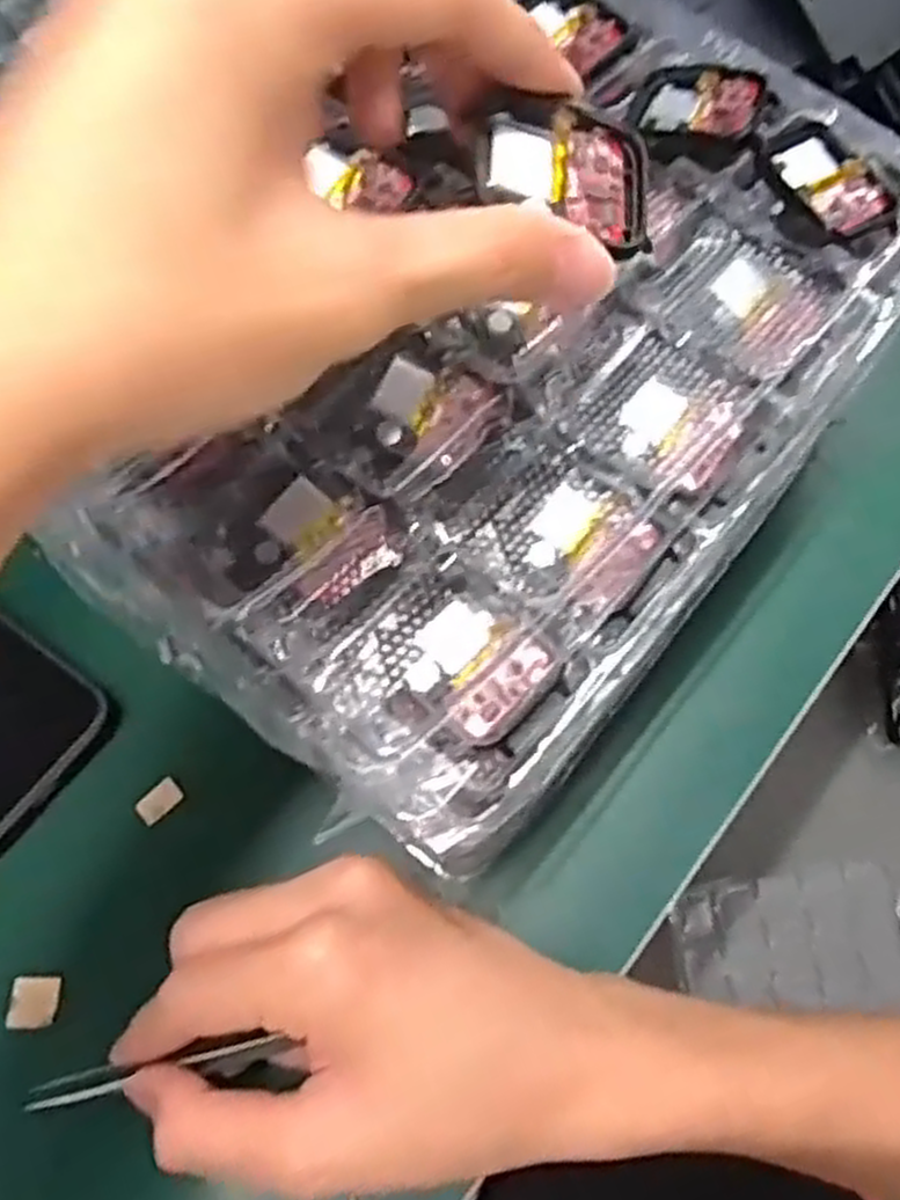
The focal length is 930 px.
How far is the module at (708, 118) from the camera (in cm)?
30.4
